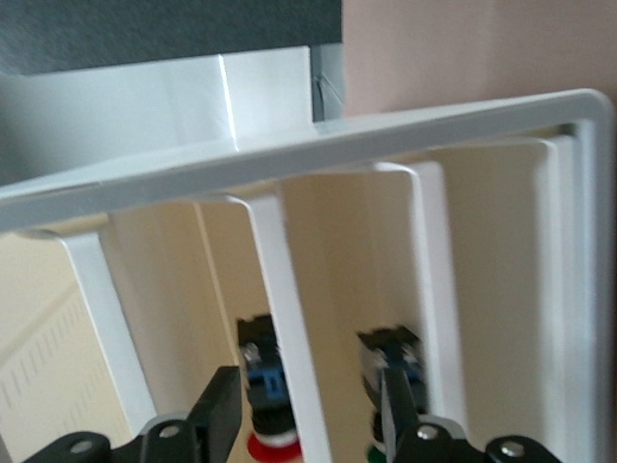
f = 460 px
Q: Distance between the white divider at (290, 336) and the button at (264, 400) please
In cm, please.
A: Approx. 6.0cm.
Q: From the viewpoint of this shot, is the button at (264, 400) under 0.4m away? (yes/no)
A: Yes.
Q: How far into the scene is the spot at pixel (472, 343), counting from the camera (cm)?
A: Approx. 25.5cm.
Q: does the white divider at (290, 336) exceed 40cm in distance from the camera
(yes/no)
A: No.
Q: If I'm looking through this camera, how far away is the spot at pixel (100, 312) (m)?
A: Approx. 0.177m.
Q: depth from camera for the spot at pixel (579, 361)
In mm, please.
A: Approx. 221mm.
